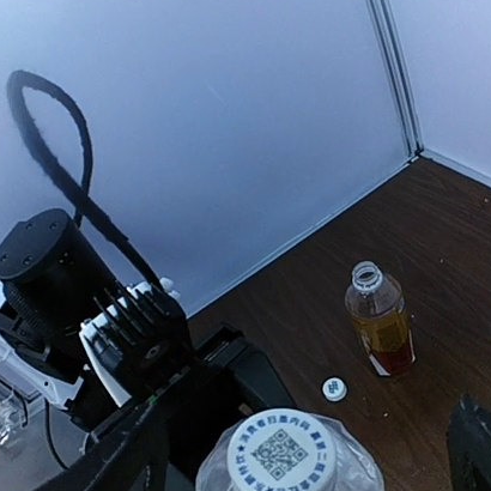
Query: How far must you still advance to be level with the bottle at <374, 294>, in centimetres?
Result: About 28.3 cm.
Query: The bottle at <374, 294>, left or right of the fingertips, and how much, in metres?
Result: Right: 0.073 m.
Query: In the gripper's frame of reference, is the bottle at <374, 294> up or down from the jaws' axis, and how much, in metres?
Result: Down: 0.159 m.
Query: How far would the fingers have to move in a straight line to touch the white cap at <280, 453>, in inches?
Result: About 0.4 in.
